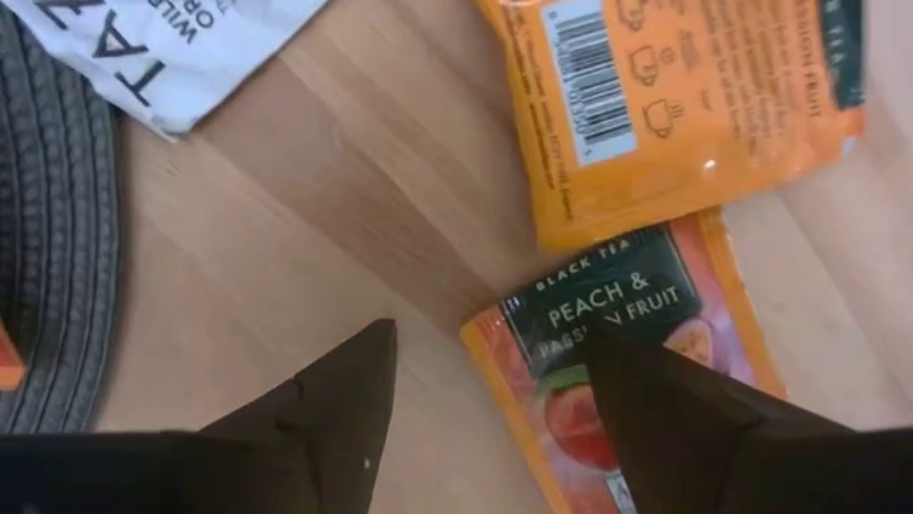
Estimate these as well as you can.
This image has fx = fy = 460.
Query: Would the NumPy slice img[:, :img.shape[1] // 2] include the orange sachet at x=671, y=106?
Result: No.
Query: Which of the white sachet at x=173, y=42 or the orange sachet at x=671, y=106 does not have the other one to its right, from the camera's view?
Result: The orange sachet.
